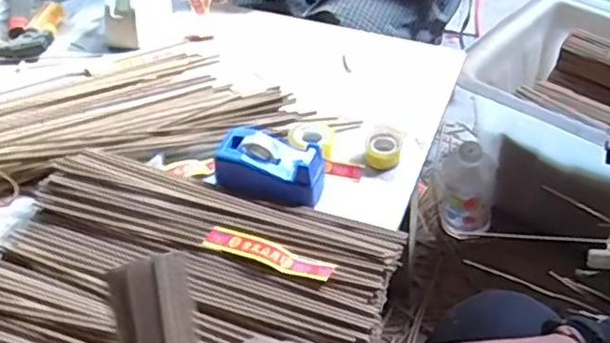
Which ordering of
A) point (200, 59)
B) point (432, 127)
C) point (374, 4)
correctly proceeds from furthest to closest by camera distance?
point (374, 4), point (200, 59), point (432, 127)

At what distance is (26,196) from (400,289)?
0.608 meters

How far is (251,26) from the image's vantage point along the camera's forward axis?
0.909 m

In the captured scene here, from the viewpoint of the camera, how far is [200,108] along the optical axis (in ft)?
2.454

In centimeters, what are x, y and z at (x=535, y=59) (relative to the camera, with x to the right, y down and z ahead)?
(42.3, -20.6, 113.3)

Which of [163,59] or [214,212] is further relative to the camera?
[163,59]

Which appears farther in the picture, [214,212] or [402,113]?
[402,113]

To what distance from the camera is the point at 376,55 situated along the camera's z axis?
841 mm

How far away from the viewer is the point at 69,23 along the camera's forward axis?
91.3 centimetres

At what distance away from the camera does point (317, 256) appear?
21.83 inches

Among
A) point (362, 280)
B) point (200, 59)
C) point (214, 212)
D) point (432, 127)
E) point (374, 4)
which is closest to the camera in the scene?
point (362, 280)

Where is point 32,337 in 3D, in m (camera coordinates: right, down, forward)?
(-0.201, 0.124, 0.536)

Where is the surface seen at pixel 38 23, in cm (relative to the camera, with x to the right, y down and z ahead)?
(-33.1, -18.8, 87.5)

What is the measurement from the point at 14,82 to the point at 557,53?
0.869m

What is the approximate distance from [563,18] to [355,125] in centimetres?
66.6

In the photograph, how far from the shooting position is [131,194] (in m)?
0.612

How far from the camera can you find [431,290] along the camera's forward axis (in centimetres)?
108.4

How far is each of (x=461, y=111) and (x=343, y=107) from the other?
743mm

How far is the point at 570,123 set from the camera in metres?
0.913

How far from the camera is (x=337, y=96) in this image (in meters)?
0.754

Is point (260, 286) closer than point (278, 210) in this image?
Yes

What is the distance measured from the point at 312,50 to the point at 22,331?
0.470 meters

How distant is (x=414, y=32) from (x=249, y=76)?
0.333m
